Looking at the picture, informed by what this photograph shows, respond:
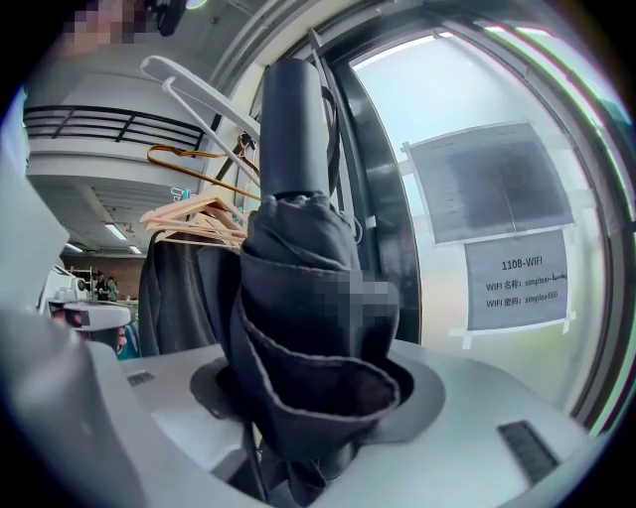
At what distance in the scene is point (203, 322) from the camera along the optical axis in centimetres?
53.5

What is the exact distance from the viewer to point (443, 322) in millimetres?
288

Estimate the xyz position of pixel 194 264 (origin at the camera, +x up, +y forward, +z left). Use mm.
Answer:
(-32, 554, 548)

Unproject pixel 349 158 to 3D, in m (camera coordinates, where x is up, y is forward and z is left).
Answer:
(0.297, 0.397, -0.093)

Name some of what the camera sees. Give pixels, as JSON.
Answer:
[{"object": "umbrella", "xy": [297, 326]}]

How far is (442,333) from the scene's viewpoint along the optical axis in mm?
286

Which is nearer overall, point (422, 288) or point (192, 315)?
point (422, 288)

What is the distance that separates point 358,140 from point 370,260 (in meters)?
0.421

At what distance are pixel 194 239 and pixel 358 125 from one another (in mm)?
786

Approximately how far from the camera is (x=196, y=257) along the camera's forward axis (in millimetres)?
571

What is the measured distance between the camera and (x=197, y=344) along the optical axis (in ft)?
1.495

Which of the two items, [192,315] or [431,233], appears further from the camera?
[192,315]

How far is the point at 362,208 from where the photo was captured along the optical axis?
37.5 cm

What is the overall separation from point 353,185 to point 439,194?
23.1 cm

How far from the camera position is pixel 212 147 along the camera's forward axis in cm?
92.0

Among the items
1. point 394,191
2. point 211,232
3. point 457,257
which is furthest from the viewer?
point 211,232

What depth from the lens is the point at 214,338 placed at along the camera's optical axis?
58.4 cm

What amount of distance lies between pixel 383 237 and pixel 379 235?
0.039 feet
